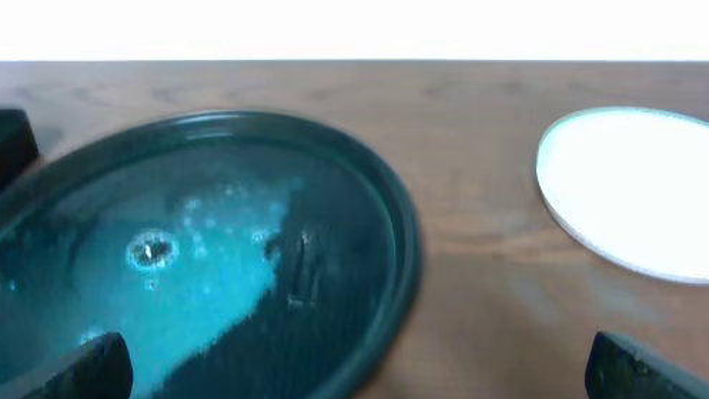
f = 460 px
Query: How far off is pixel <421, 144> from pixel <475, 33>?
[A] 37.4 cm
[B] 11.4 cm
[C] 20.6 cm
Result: C
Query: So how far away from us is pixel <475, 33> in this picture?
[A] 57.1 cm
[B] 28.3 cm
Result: A
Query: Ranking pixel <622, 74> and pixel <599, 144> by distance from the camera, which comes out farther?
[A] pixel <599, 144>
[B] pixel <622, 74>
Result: B
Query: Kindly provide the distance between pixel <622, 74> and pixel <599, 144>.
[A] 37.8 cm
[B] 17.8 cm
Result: B
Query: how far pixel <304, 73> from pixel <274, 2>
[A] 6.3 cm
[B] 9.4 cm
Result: B
